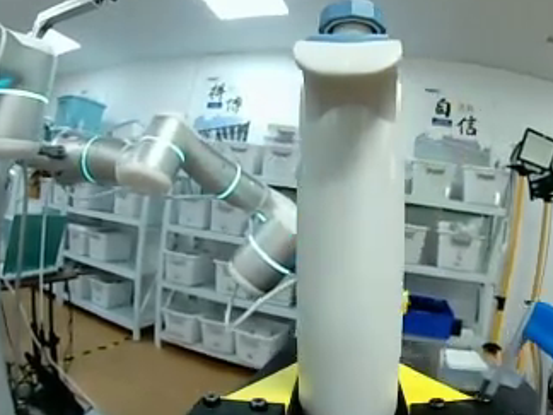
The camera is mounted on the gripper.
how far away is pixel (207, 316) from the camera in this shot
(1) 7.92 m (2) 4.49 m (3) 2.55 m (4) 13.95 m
(3)
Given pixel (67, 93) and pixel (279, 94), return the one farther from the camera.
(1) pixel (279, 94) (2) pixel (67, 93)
(2)
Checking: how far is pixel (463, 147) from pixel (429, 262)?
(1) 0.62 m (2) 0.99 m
(2)
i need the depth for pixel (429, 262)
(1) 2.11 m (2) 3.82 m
(1)
